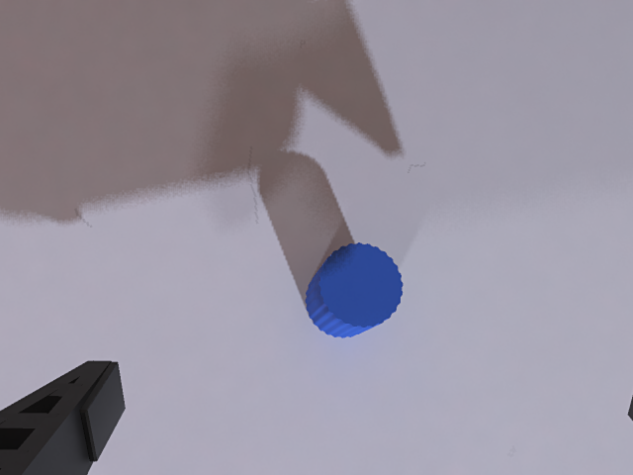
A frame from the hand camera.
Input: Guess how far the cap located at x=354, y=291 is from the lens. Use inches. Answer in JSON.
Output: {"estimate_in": 5.2}
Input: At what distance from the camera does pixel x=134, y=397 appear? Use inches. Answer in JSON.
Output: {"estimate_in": 5.4}
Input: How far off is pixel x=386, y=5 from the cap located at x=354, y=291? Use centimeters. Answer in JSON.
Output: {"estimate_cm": 11.3}
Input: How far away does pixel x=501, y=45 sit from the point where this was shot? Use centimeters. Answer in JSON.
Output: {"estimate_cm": 19.2}
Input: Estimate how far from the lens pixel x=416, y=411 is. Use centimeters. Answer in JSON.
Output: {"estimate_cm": 14.9}
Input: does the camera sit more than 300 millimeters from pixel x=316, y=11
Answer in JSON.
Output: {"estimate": false}
